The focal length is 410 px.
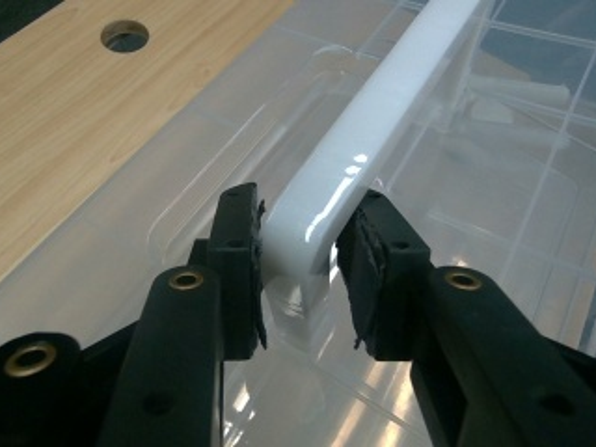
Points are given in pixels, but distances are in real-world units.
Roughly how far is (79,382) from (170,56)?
1.366 feet

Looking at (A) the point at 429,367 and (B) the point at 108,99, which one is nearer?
(A) the point at 429,367

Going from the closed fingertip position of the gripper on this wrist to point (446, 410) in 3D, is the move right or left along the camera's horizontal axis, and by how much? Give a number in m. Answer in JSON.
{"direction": "right", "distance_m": 0.028}

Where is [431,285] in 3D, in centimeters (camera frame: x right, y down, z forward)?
(2.5, 1.2, 7.7)

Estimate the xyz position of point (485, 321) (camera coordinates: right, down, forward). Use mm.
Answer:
(30, 16, 67)

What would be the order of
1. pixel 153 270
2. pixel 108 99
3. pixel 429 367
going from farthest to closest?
pixel 108 99 > pixel 153 270 > pixel 429 367

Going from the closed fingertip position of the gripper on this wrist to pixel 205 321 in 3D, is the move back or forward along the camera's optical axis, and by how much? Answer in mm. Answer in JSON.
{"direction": "back", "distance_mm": 42}

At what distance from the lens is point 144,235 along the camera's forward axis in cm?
32.5

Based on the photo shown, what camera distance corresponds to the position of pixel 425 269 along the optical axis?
84 millimetres

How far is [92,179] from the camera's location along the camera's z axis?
0.339 m

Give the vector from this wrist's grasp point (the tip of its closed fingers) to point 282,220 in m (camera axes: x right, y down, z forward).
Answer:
(-0.001, 0.004, -0.009)

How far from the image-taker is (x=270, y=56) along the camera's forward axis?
0.435 m

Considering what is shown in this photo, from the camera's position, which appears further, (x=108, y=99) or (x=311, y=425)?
(x=108, y=99)

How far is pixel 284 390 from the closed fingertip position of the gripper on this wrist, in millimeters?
226

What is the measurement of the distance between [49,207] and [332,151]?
30.2 cm

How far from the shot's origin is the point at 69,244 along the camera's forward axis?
0.312m

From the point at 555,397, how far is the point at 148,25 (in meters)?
0.483

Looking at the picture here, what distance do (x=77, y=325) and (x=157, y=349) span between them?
276 mm

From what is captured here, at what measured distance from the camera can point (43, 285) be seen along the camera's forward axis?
295mm

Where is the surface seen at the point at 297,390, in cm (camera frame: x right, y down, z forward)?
(-0.1, 12.2, 29.7)

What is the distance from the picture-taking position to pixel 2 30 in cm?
120.5

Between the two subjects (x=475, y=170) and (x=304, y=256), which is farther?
(x=475, y=170)

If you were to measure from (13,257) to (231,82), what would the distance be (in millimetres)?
255

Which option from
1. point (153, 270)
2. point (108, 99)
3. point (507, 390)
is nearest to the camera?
point (507, 390)

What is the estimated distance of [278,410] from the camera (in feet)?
0.947

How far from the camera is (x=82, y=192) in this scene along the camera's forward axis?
33.2 cm

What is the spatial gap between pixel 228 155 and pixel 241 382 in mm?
198
